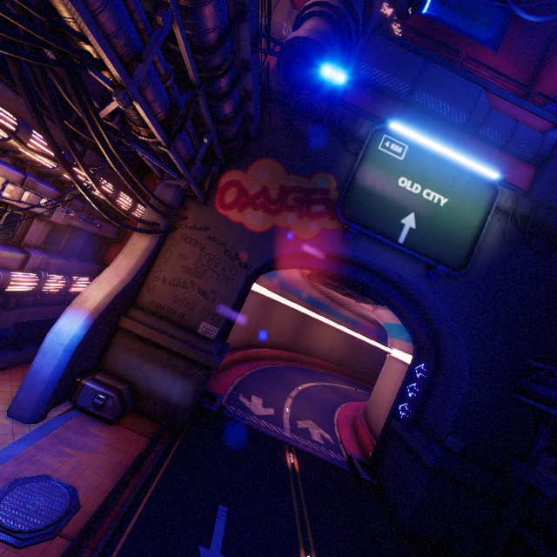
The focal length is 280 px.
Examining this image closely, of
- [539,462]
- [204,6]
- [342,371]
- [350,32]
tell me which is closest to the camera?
[204,6]

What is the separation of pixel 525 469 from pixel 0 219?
25108mm

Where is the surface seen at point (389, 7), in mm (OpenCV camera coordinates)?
(10247, -25036, 25719)

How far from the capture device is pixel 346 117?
14.9 meters

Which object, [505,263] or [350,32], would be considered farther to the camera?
[505,263]

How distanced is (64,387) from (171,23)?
13205 mm

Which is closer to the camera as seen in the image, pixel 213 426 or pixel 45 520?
pixel 45 520

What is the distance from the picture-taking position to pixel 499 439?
49.1 ft

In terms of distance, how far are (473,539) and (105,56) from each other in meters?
23.7

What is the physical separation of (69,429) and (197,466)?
530 centimetres

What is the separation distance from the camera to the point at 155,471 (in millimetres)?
10883

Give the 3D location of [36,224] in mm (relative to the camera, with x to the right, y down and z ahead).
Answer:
(-9566, -2155, 11031)

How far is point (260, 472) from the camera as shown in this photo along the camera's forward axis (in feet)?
45.2

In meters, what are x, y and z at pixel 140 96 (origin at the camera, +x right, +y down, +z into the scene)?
(-3.29, -4.35, 6.64)

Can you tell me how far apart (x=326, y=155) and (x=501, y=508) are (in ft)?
67.2

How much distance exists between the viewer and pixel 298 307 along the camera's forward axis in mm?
42375

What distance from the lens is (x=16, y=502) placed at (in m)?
7.39

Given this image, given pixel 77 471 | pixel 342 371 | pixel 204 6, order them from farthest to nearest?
pixel 342 371
pixel 77 471
pixel 204 6

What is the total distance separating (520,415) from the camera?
15.1 metres

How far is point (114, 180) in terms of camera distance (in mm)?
13531

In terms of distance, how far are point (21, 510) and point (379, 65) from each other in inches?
986

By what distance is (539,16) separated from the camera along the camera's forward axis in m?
23.7

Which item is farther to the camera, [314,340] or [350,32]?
[314,340]
